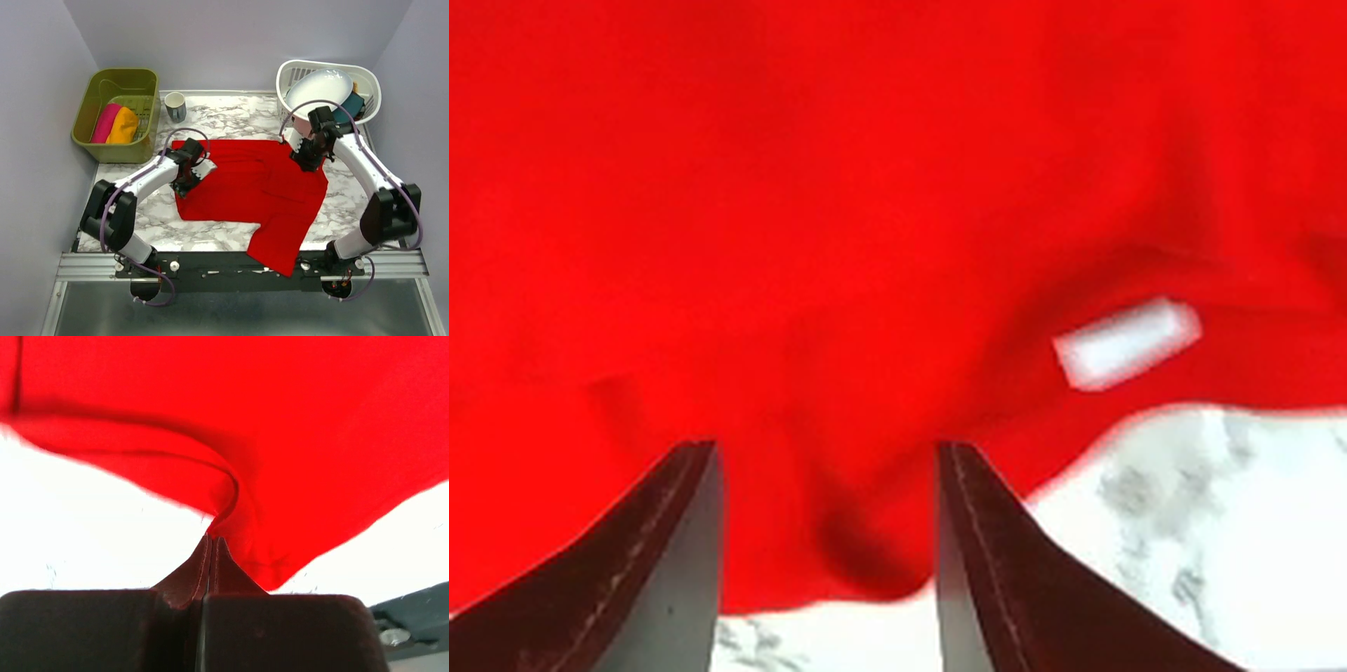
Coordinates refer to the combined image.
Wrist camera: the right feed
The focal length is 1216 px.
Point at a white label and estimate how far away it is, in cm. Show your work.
Pixel: (1123, 340)
Edge pixels: (1064, 369), (1194, 321)
Span in the image = √((1194 − 1064)² + (369 − 321)²) = 139 px
Real span ≈ 2.9 cm
Depth = focal length × real span / span in the image = 1216 × 2.9 / 139 = 25.4 cm
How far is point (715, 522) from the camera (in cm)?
14.1
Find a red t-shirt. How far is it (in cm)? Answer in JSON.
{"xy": [651, 29], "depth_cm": 22.0}
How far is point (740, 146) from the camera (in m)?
0.233
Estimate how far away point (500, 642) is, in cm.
8.7
